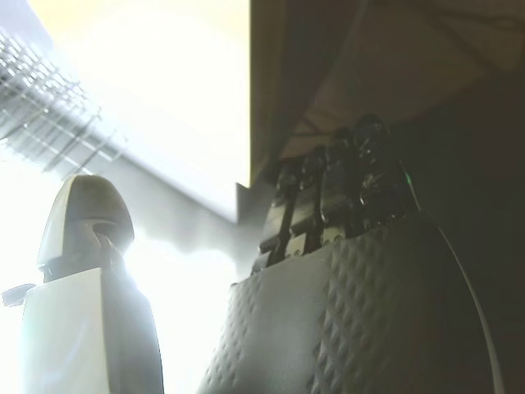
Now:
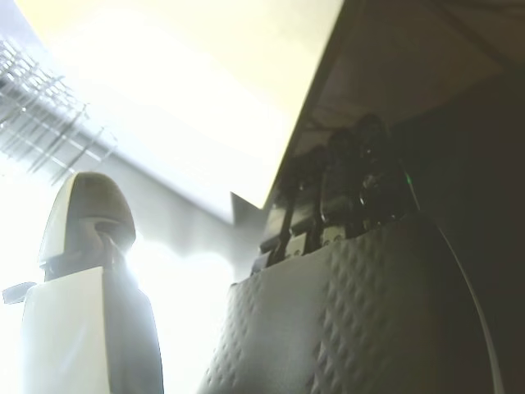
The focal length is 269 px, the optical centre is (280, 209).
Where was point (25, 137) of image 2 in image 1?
[41, 138]
